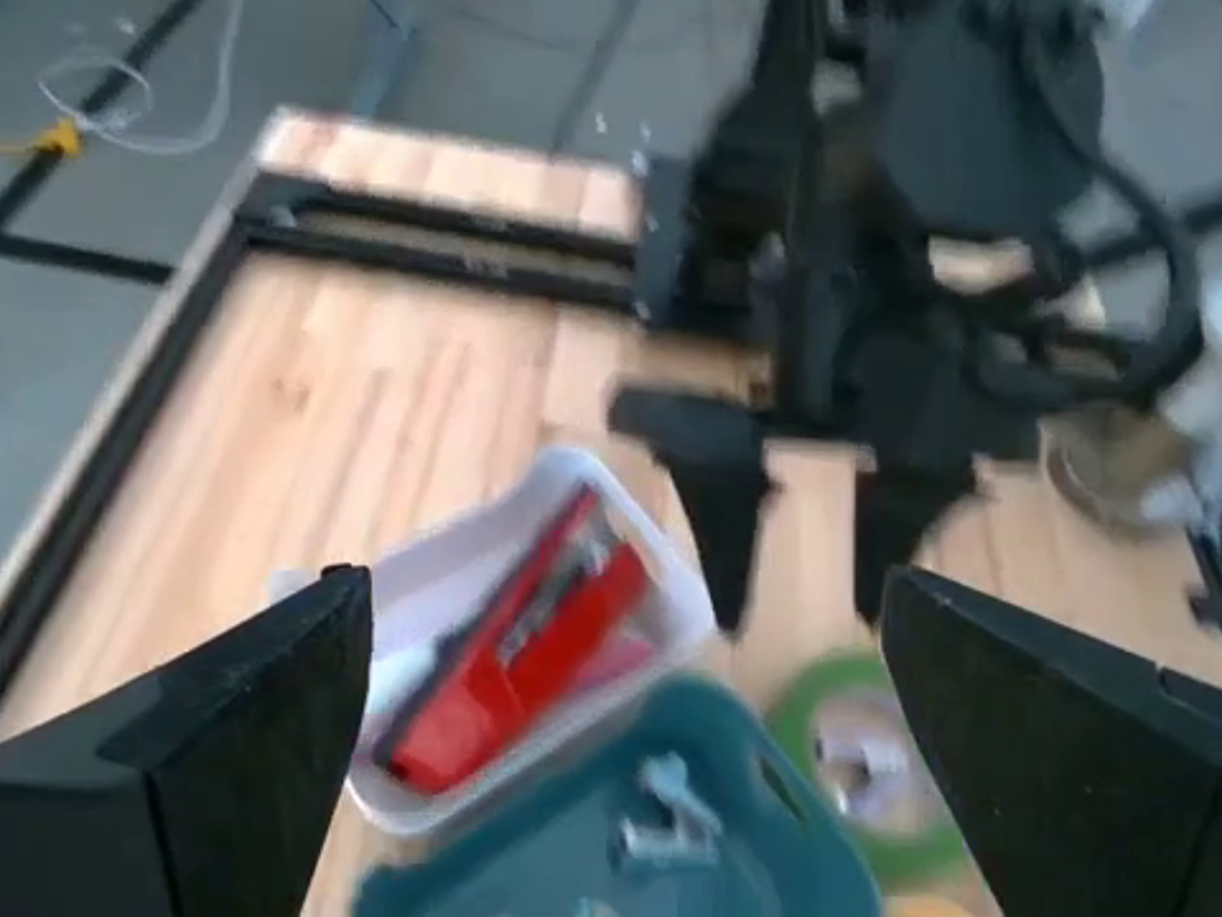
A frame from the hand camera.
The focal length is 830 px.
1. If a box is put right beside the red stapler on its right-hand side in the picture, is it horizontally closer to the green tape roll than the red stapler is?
Yes.
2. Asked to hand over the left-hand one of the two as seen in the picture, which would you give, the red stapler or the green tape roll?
The red stapler.
